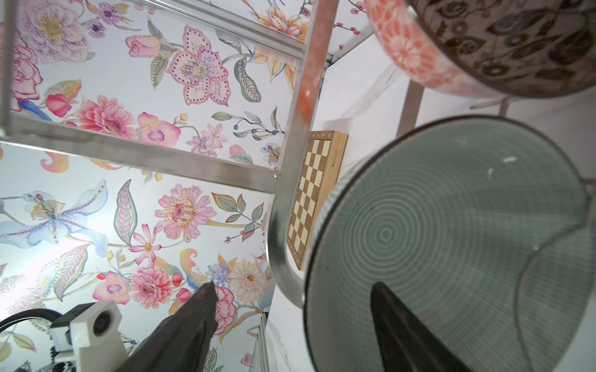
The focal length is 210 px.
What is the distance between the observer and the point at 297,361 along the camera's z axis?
37.6cm

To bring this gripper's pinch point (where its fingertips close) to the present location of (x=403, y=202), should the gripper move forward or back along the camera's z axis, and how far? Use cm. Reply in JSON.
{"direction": "forward", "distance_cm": 1.7}

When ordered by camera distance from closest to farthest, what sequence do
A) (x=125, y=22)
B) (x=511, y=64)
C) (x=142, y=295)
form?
(x=511, y=64)
(x=125, y=22)
(x=142, y=295)

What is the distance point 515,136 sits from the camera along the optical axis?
0.072 metres

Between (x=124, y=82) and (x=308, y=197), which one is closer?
(x=308, y=197)

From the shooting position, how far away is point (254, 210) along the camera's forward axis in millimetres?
615

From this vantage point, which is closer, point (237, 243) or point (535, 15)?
point (535, 15)

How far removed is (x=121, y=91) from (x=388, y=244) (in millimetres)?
623

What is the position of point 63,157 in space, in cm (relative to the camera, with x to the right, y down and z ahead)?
(-52.5, -4.6, 47.9)

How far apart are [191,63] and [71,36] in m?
0.238

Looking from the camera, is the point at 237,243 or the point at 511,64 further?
the point at 237,243

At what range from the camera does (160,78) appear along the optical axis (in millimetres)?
499

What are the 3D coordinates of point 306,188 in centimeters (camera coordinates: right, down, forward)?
(3.0, 1.8, 41.4)

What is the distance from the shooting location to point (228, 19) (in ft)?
1.597

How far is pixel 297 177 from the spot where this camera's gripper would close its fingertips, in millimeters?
56

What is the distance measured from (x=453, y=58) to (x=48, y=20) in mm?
720

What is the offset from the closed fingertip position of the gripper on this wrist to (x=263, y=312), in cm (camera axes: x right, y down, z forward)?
(-9.4, 36.0, 58.9)

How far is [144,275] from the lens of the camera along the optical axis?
572 millimetres

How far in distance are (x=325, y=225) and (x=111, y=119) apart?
2.048ft

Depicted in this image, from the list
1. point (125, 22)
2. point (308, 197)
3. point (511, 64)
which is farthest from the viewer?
point (125, 22)

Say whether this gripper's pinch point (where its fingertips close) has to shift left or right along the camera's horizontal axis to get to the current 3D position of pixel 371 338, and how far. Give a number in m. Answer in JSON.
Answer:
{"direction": "right", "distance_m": 0.038}

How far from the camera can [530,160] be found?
76 mm

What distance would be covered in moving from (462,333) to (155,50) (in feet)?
2.149

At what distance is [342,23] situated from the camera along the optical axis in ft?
1.381

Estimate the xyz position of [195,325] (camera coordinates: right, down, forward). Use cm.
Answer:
(-3.5, 4.9, 7.5)

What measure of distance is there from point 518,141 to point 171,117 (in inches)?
23.60

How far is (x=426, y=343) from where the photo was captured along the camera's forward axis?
0.064 m
